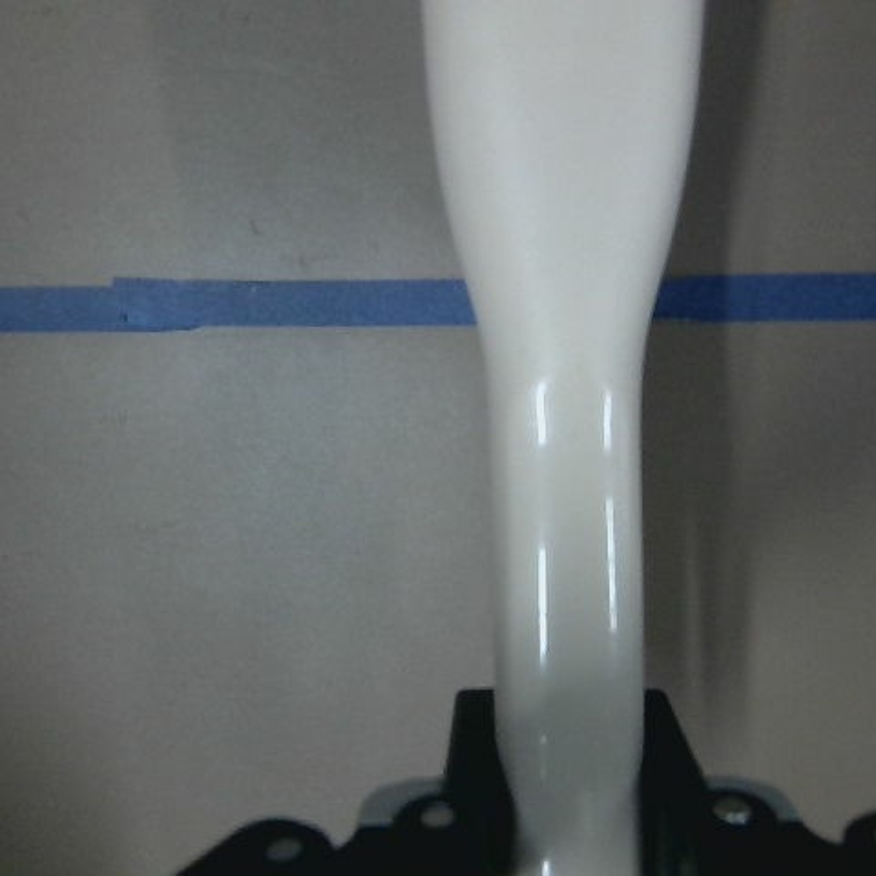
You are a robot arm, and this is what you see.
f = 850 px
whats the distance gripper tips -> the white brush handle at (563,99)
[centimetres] It measures 11.4 cm.
